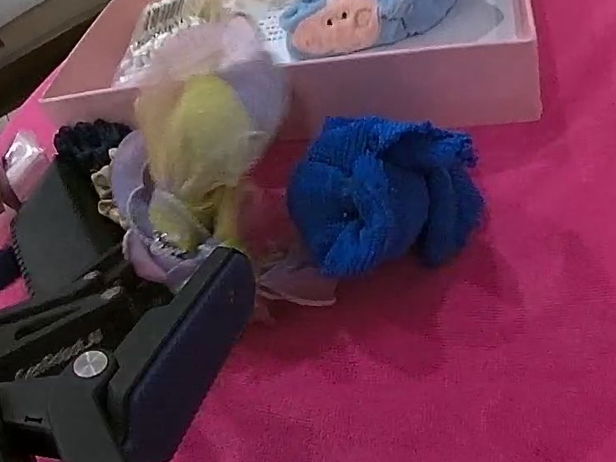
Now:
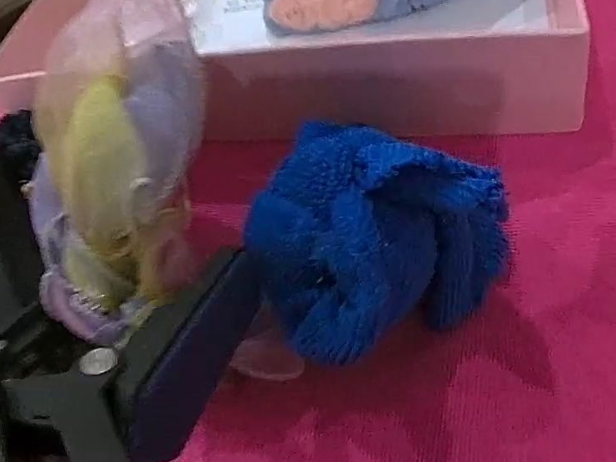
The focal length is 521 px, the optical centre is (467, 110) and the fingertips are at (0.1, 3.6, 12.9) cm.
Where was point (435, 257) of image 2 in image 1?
[428, 206]
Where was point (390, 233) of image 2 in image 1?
[395, 182]
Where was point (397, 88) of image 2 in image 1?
[395, 93]
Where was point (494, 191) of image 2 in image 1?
[465, 143]
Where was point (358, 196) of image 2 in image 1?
[372, 157]
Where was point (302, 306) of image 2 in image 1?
[331, 238]
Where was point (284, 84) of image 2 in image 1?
[306, 94]
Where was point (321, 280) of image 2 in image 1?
[346, 215]
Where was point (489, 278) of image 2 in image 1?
[469, 227]
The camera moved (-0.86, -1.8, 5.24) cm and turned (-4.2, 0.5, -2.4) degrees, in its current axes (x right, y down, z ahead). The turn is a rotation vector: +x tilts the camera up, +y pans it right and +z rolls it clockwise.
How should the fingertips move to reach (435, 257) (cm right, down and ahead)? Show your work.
Same point in image 1: (428, 206)
Lens distortion: small
Without the rotation = (428, 206) rotated by (4.2, -0.5, 2.4) degrees = (421, 165)
Shift in y = 165 - 257 = -92 px
Pixels from centre = 165 - 110 = 55 px
Depth = (focal length · move down - pixels from centre · move ahead) / shift = (521 · (-1.8) - 55 · 5.24) / (-92) = (-937.8 - 288.2) / (-92) = -1226 / (-92) = 13.3 cm
Right of the camera = (x - centre x) · depth / focal length = (435 - 467) · 13.3 / 521 = -0.8 cm
Down from the camera = (y - centre y) · depth / focal length = (257 - 110) · 13.3 / 521 = 3.8 cm
Offset = (right, down, depth) - fingertips = (-0.8, 3.8, 13.3) - (0.1, 3.6, 12.9) = (-0.9, 0.2, 0.4) cm
If I closed now, would that point be between the fingertips? yes
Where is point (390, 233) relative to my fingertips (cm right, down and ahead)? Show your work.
Same point in image 1: (395, 182)
Lens distortion: small
Without the rotation = (395, 182) rotated by (4.2, -0.5, 2.4) degrees = (389, 140)
Shift in y = 140 - 233 = -93 px
Pixels from centre = 140 - 110 = 30 px
Depth = (focal length · move down - pixels from centre · move ahead) / shift = (521 · (-1.8) - 30 · 5.24) / (-93) = (-937.8 - 157.2) / (-93) = -1095 / (-93) = 11.8 cm
Right of the camera = (x - centre x) · depth / focal length = (390 - 467) · 11.8 / 521 = -1.7 cm
Down from the camera = (y - centre y) · depth / focal length = (233 - 110) · 11.8 / 521 = 2.8 cm
Offset = (right, down, depth) - fingertips = (-1.7, 2.8, 11.8) - (0.1, 3.6, 12.9) = (-1.8, -0.8, -1.1) cm
If I closed now, would that point be between the fingertips? maybe
